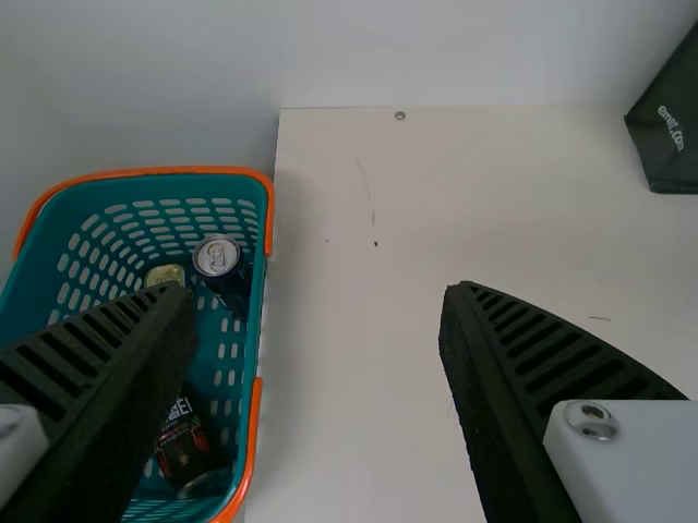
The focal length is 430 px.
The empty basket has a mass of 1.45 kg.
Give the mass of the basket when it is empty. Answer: 1.45 kg
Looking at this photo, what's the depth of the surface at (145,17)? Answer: approximately 48.7 cm
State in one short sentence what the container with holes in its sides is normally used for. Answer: It is normally used for holding and carrying items.
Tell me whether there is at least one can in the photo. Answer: Yes, there is.
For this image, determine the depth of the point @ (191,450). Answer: approximately 46.9 cm
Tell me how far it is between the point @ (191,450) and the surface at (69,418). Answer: approximately 45.9 cm
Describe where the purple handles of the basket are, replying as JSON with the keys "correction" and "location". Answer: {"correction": "The handles are orange, not purple.", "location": "around the rim of the basket"}
